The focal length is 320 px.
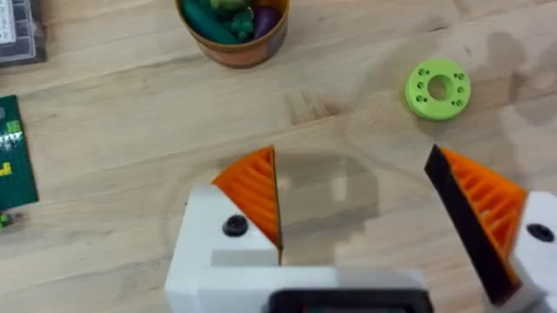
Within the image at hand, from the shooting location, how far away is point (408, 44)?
47.9 centimetres

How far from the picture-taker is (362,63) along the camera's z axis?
18.71 inches

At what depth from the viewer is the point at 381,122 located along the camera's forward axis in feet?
1.519

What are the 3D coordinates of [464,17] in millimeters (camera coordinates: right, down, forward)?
(291, -219, 489)

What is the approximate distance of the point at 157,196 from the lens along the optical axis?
1.444 ft

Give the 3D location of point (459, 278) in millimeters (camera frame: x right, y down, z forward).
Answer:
(258, 167, 444)

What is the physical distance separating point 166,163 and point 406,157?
343mm

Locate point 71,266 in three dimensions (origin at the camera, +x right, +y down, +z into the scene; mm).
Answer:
(-273, 143, 423)

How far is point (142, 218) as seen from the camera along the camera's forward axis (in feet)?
1.428

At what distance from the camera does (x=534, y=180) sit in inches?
18.16

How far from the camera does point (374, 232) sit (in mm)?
447

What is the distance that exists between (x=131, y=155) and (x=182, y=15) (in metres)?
0.201

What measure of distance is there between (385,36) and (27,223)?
574mm

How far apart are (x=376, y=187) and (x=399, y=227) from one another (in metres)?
0.065

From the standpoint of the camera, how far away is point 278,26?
0.404 metres

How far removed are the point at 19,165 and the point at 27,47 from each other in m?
0.162

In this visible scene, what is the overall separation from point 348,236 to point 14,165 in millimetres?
469

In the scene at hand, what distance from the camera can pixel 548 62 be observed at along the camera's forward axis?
1.583 feet
